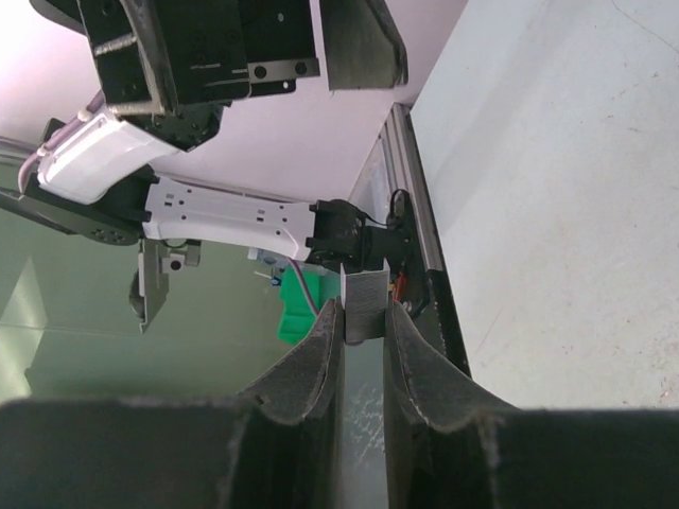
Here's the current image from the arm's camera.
The point at column 45, row 50 vs the point at column 80, row 126, which is nearer the lens? Answer: The point at column 80, row 126.
Say the depth of the point at column 61, row 167. No need to be exact. Answer: Around 42 centimeters.
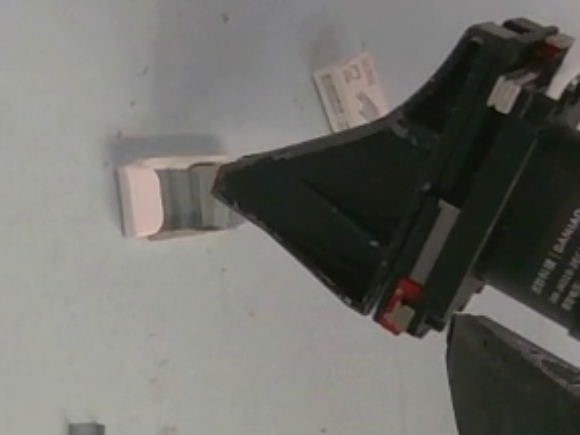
The point at column 29, row 199 vs the point at column 532, row 197, which is nearer the lens? Answer: The point at column 532, row 197.
Say the depth of the point at column 7, row 67. No need to be exact. Answer: Around 31 centimeters.
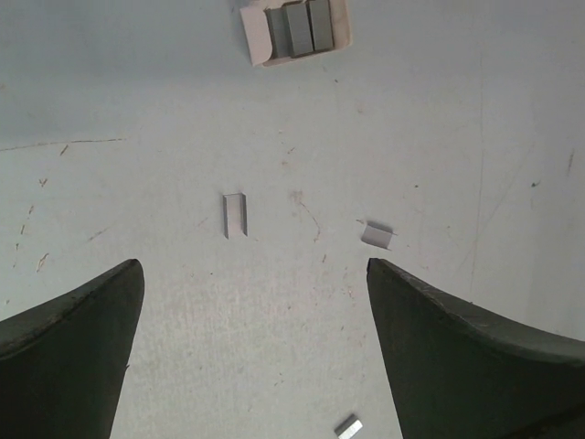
The point at column 481, row 75 vs the point at column 99, row 165, which is nearer the lens? Answer: The point at column 99, row 165.
Say the depth of the point at column 324, row 320. No need to be exact. Answer: Around 30 centimeters.
